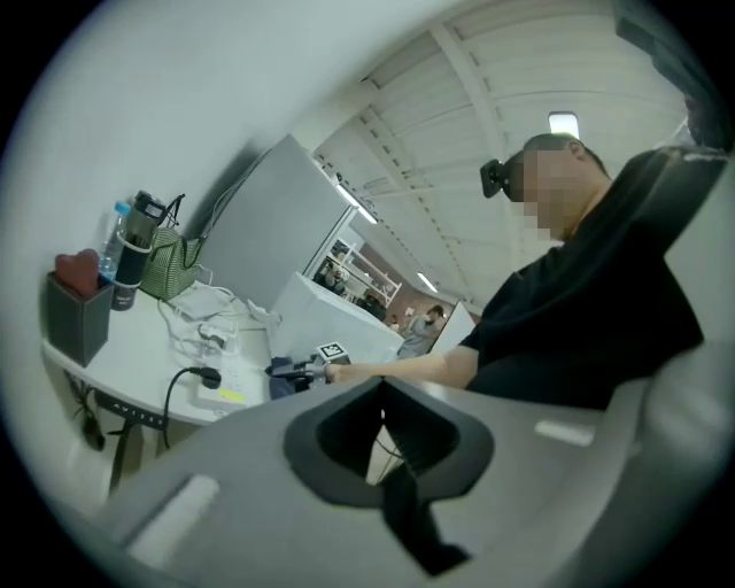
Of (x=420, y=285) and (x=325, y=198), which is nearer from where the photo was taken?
(x=325, y=198)

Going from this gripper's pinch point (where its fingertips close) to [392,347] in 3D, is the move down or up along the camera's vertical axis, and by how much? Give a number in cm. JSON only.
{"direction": "down", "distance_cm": 17.2}

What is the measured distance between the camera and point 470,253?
3.104 meters

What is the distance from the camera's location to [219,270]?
0.596 m

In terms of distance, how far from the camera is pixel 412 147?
173.4 cm

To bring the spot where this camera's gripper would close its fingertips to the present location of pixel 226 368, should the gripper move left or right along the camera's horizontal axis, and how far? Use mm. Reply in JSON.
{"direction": "left", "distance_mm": 338}

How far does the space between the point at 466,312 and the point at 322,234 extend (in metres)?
2.260

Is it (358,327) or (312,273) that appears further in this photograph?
(312,273)

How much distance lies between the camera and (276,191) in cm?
64.4

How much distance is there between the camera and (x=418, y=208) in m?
2.643

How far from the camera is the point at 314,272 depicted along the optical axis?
930 mm

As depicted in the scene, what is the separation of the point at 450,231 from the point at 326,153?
2673mm

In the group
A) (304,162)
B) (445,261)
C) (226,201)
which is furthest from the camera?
(445,261)

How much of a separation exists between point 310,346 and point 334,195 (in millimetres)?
775

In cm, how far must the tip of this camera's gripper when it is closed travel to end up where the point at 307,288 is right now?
44.4

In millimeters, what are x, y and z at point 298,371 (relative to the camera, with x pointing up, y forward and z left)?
(-196, 387, 186)

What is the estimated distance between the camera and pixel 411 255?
14.891ft

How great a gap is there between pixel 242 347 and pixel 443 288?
4.736 meters

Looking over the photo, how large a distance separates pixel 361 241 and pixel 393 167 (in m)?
2.497

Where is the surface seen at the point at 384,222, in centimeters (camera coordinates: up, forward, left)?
(167.8, 399.6, -25.4)

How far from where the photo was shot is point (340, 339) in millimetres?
522

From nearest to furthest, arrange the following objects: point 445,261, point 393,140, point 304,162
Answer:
point 304,162 < point 393,140 < point 445,261

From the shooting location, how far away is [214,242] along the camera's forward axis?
54.8 centimetres

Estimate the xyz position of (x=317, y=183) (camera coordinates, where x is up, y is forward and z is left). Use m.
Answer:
(0.542, 0.760, 0.278)

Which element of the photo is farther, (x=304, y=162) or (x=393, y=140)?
(x=393, y=140)

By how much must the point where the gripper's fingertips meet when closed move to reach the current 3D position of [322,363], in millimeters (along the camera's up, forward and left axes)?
(-128, 303, 138)

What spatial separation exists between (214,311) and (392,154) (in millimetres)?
2610
